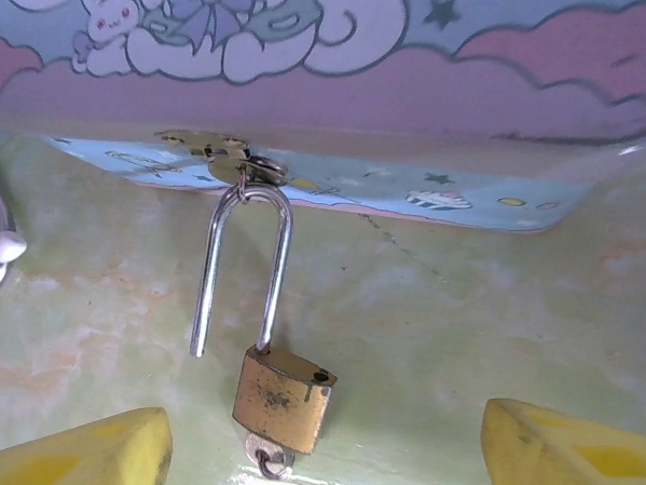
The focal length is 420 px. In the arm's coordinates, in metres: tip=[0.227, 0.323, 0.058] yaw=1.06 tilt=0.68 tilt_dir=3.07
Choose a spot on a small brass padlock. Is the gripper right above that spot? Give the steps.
Small brass padlock: at (283, 400)
Going straight down, the gripper lands at: (373, 393)
Error right in the image: about -0.024 m
Error up in the image: about 0.000 m
Image right, in the arm's axes = (cos(yaw), sin(yaw)) = (cos(1.06), sin(1.06)) = (0.489, 0.872)
Image up, in the arm's axes = (-sin(yaw), cos(yaw)) = (-0.872, 0.489)
Move = error right * image right + error up * image up = -0.024 * (0.489, 0.872) + 0.000 * (-0.872, 0.489) = (-0.012, -0.021) m
New position = tip + move = (0.227, 0.323) + (-0.012, -0.021) = (0.215, 0.302) m
Distance to move = sqrt((-0.012)^2 + (-0.021)^2) = 0.024 m
Lined up (within 0.02 m)? 0.024 >= 0.02, so no
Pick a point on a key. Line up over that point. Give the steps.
Key: at (266, 454)
Going straight down, the gripper lands at: (373, 393)
Error right in the image: about -0.038 m
Error up in the image: about -0.021 m
Image right, in the arm's axes = (cos(yaw), sin(yaw)) = (cos(1.06), sin(1.06)) = (0.489, 0.872)
Image up, in the arm's axes = (-sin(yaw), cos(yaw)) = (-0.872, 0.489)
Move = error right * image right + error up * image up = -0.038 * (0.489, 0.872) + (-0.021) * (-0.872, 0.489) = (0.000, -0.043) m
New position = tip + move = (0.227, 0.323) + (0.000, -0.043) = (0.227, 0.280) m
Distance to move = sqrt(0.000^2 + (-0.043)^2) = 0.043 m
Lined up already (within 0.02 m)? 0.043 >= 0.02, so no
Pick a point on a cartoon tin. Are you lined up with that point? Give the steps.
Cartoon tin: at (326, 97)
Going straight down, the gripper lands at: (373, 393)
Error right in the image: about 0.012 m, ignoring height (the point only appears left of the landing spot because of the viewpoint)
Error up in the image: about 0.061 m
Image right, in the arm's axes = (cos(yaw), sin(yaw)) = (cos(1.06), sin(1.06)) = (0.489, 0.872)
Image up, in the arm's axes = (-sin(yaw), cos(yaw)) = (-0.872, 0.489)
Move = error right * image right + error up * image up = 0.012 * (0.489, 0.872) + 0.061 * (-0.872, 0.489) = (-0.047, 0.040) m
New position = tip + move = (0.227, 0.323) + (-0.047, 0.040) = (0.180, 0.363) m
Distance to move = sqrt((-0.047)^2 + 0.040^2) = 0.062 m
Lined up (within 0.02 m)? 0.062 >= 0.02, so no
